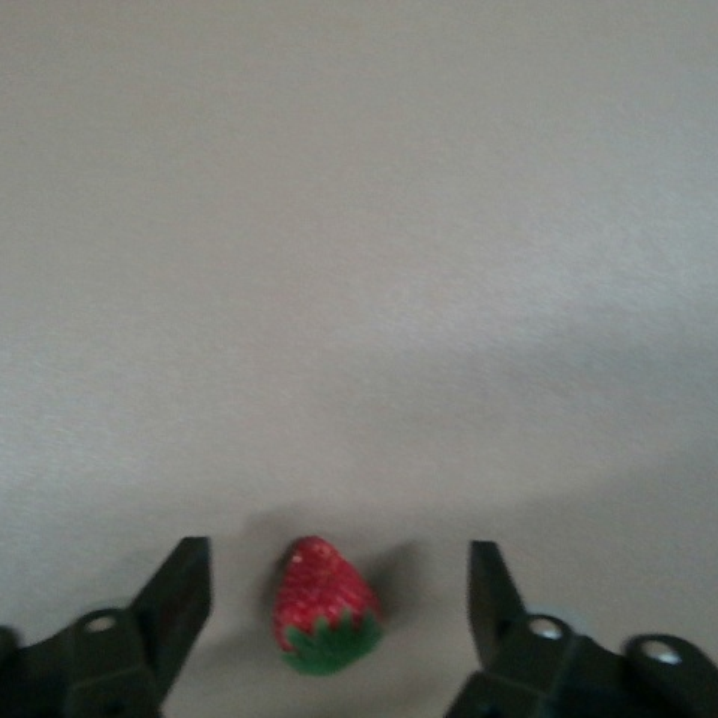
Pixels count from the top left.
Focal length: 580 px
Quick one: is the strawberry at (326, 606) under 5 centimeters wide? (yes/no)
Yes.
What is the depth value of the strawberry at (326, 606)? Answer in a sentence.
Seen from the camera, the strawberry at (326, 606) lies at a depth of 15 centimeters.
